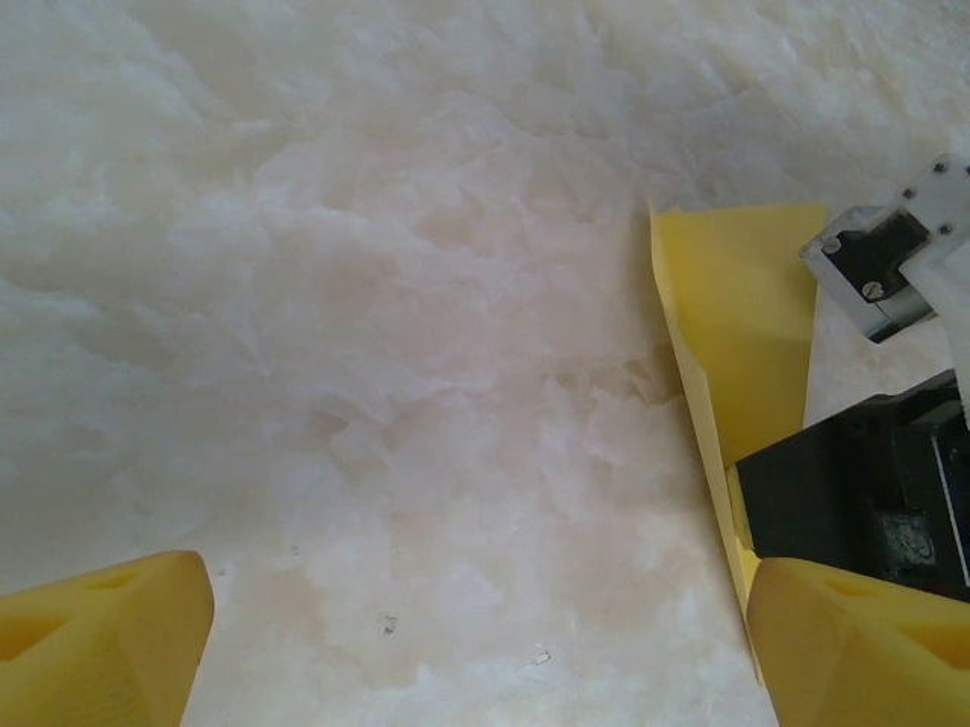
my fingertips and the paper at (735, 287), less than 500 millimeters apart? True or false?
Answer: true
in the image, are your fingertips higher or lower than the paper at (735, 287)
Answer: lower
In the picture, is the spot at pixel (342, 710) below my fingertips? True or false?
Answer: true
